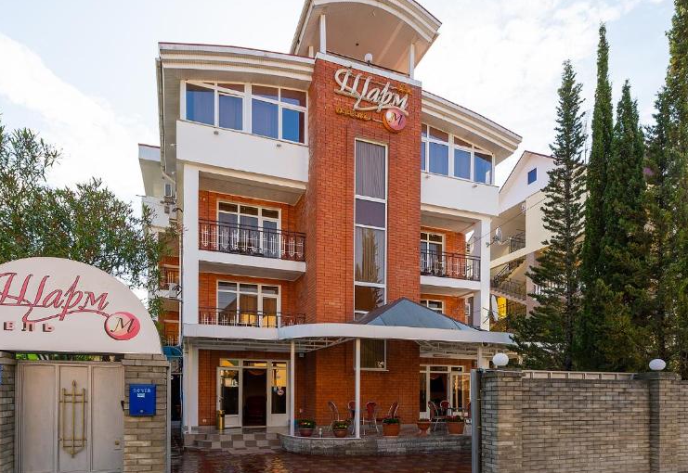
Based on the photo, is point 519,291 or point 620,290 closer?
point 620,290

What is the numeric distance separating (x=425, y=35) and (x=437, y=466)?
1377cm

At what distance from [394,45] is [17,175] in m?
13.3

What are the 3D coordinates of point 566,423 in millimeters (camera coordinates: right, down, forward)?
(3426, 2892, 7250)

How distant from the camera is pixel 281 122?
15186 millimetres

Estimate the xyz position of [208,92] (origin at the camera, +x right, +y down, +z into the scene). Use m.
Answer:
(-4.17, -4.40, 14.46)

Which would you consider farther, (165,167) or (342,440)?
(165,167)

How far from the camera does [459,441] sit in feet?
39.6

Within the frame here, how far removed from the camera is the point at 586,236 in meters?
10.3

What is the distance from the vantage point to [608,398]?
7.61 meters

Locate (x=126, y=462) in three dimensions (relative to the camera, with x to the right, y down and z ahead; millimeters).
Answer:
(-2474, 2571, 5098)

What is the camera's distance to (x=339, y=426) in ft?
38.9

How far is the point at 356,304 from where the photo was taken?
1482 cm

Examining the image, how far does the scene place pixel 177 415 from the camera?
664 inches

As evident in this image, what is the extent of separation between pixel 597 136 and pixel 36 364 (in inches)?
433

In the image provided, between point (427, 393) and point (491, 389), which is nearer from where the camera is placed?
point (491, 389)

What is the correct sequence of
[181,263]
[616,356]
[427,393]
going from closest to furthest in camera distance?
1. [616,356]
2. [181,263]
3. [427,393]

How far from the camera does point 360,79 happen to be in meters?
15.4

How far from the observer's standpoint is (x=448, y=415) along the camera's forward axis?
13.3 metres

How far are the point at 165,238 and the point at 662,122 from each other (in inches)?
438

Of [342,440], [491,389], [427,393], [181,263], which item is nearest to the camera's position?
[491,389]

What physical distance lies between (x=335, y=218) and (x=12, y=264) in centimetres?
1004

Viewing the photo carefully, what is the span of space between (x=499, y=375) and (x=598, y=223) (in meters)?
5.02
